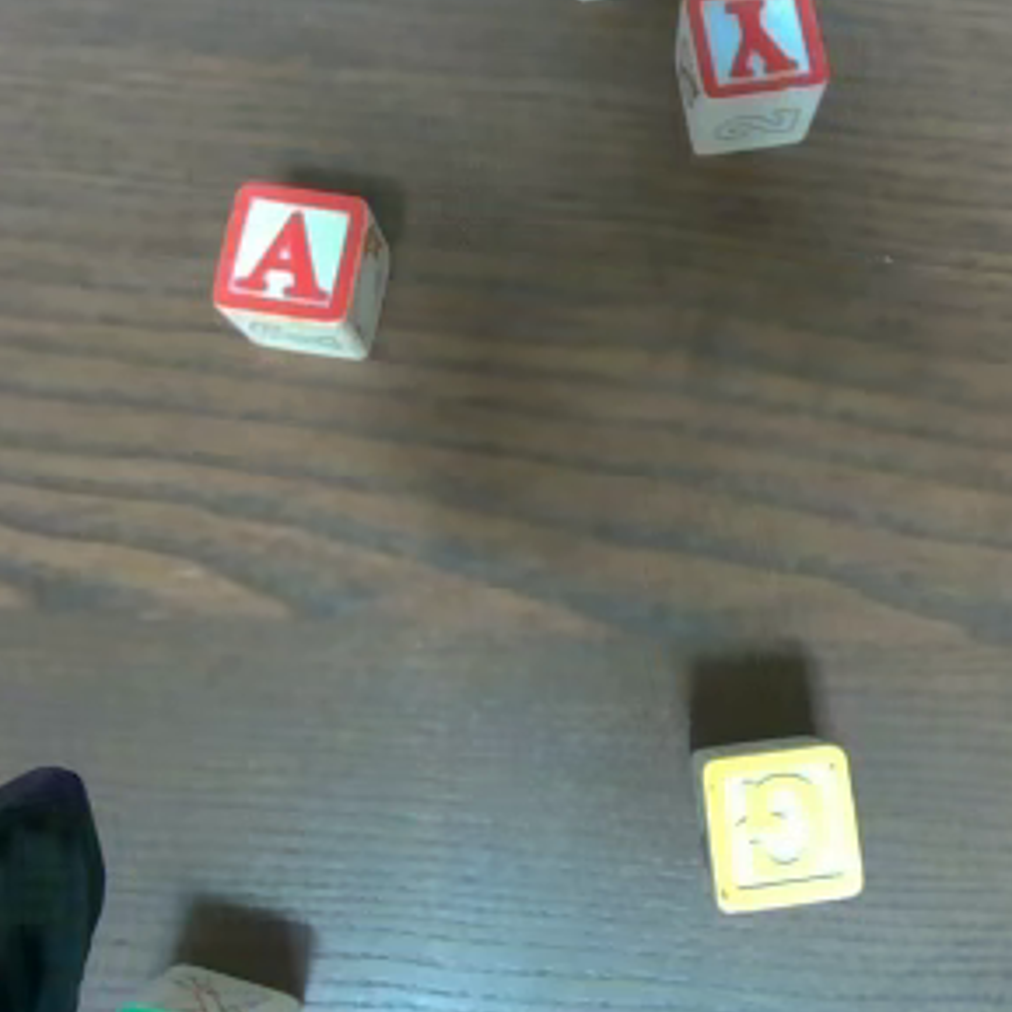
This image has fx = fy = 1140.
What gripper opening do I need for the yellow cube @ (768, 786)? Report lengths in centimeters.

2.9 cm.

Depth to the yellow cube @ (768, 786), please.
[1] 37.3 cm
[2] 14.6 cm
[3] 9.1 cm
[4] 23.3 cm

[4]

